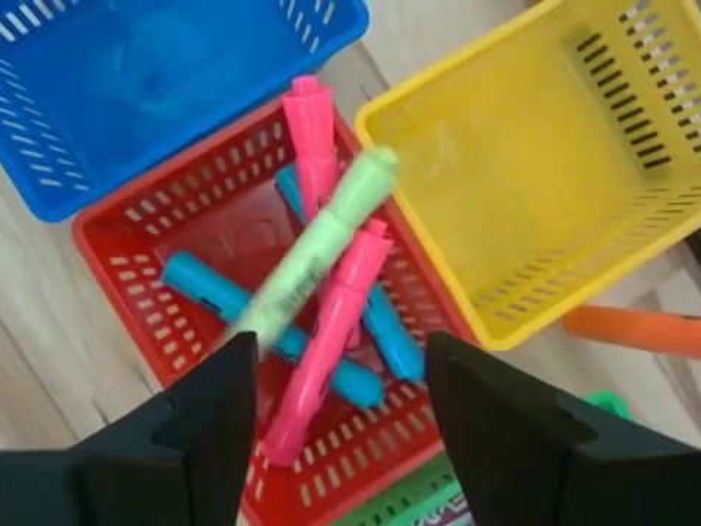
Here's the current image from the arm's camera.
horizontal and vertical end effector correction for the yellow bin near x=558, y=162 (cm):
right 13; up 2
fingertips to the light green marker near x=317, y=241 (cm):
8
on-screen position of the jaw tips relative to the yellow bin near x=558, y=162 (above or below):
below
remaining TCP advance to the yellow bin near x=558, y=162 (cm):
15
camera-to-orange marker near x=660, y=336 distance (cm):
19
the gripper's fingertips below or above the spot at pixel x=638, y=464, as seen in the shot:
above
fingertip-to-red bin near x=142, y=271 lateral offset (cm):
left 8
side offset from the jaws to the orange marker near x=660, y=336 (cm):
right 14
